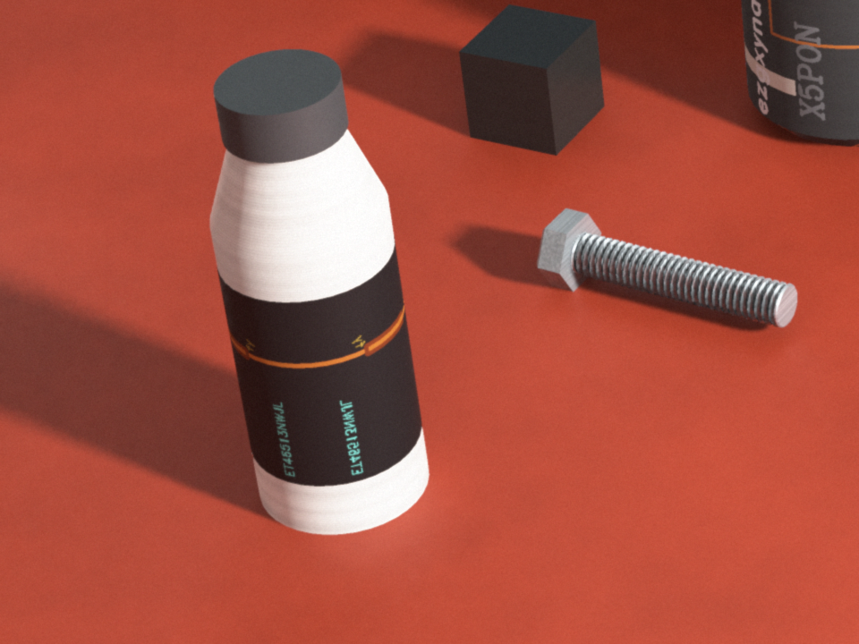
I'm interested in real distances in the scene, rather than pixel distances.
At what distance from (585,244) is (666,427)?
70mm

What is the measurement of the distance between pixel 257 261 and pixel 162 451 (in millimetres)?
98

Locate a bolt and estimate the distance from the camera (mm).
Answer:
(657,272), 871 mm

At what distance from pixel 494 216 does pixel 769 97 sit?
8.6 cm

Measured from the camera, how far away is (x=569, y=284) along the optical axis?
34.99 inches

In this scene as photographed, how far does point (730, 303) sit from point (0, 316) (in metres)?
0.20

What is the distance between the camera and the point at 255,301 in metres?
0.78

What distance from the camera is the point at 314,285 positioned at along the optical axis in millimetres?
775

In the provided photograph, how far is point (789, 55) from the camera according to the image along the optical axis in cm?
92.0

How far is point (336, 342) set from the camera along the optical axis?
78.5cm

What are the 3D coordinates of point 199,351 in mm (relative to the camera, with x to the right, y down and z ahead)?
(-62, 8, 890)

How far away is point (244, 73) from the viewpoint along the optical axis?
0.77 meters

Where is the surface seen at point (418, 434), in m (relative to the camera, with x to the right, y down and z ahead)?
(-0.003, 0.028, 0.818)

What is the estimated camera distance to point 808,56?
3.006 feet

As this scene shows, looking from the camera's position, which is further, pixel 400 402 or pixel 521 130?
pixel 521 130

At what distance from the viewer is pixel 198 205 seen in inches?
37.45

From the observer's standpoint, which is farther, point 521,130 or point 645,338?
point 521,130
